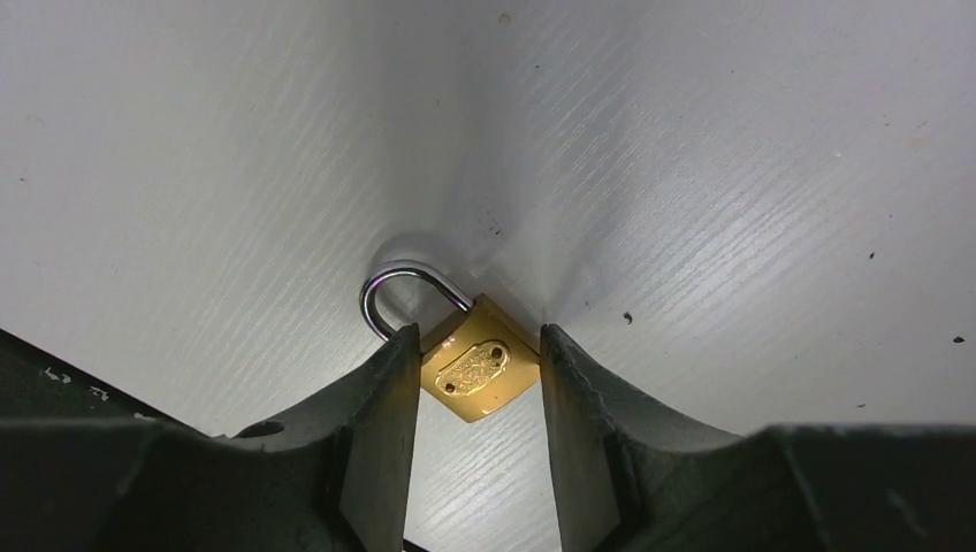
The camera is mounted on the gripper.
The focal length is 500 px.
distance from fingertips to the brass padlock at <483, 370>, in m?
0.014 m
